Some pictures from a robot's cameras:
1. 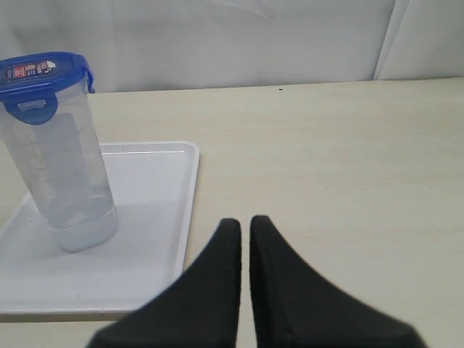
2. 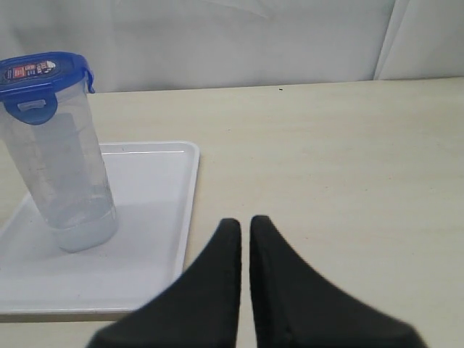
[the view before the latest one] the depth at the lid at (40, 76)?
About 11 in
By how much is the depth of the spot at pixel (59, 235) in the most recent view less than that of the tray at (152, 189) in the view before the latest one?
3 in
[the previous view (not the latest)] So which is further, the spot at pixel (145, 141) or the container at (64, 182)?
The spot at pixel (145, 141)
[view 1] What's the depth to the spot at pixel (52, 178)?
About 12 in
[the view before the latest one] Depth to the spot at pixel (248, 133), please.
About 22 in
